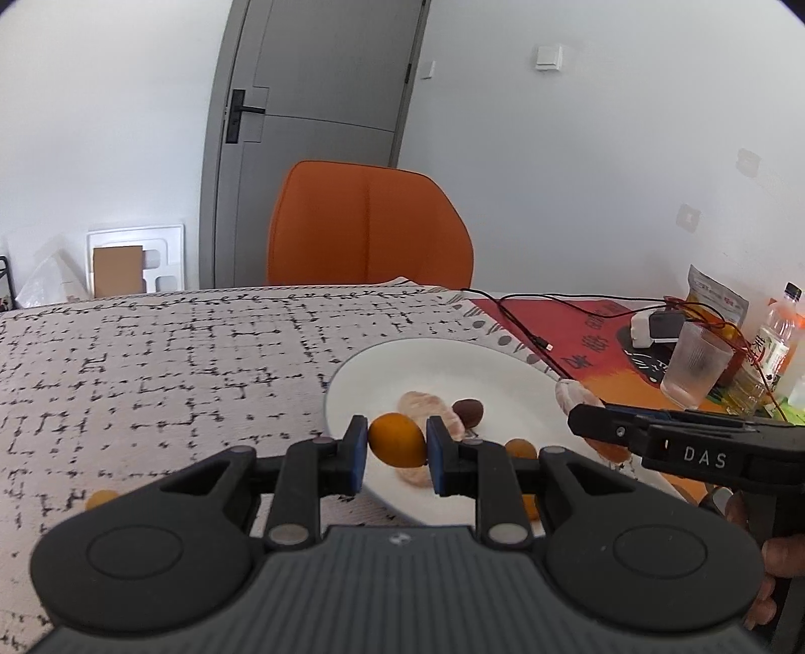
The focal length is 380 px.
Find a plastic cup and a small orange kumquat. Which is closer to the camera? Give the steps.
Plastic cup: at (696, 361), depth ≈ 36.9 cm
Small orange kumquat: at (396, 439), depth ≈ 13.5 cm
Depths: 13.5 < 36.9
Closer to the camera: small orange kumquat
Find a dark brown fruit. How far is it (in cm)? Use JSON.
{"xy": [467, 410], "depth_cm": 27.3}
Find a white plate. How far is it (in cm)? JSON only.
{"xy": [443, 357], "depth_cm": 32.3}
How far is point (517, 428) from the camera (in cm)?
28.6
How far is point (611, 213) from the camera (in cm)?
78.2
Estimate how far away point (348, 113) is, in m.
1.42
